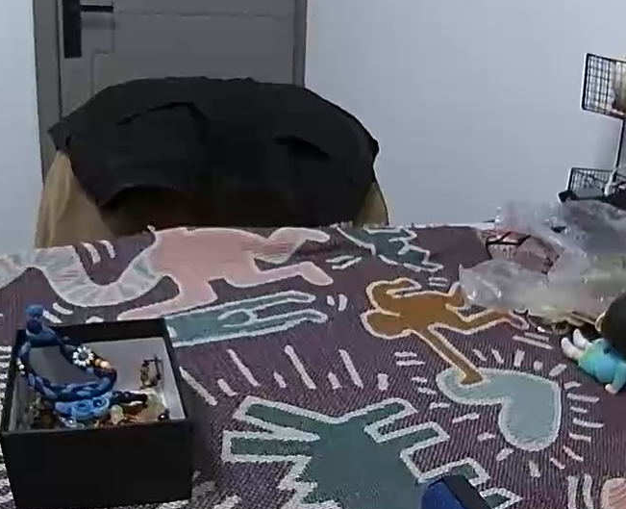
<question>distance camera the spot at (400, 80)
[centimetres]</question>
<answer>Approximately 156.4 cm</answer>
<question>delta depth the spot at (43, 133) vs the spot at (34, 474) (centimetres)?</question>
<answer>Approximately 137.7 cm</answer>
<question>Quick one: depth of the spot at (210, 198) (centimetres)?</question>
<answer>Approximately 86.3 cm</answer>
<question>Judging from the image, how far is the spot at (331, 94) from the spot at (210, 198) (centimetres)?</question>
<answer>Approximately 113.9 cm</answer>
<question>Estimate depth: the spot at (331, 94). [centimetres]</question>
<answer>Approximately 189.2 cm</answer>
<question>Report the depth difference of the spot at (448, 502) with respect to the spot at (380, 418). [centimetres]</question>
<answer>Approximately -31.4 cm</answer>
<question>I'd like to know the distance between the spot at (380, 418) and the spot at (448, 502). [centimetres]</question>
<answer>Approximately 32.3 cm</answer>
